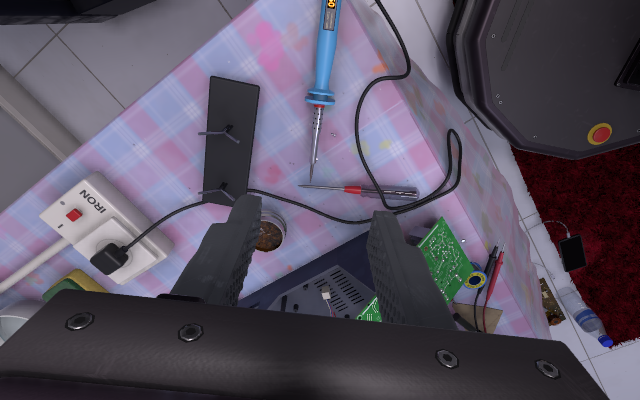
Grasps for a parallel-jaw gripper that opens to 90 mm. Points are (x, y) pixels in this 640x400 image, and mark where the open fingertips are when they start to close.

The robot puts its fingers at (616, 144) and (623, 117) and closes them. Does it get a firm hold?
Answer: No

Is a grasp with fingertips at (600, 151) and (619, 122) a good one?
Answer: No

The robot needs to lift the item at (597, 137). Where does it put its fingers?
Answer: [[595, 151], [606, 117]]

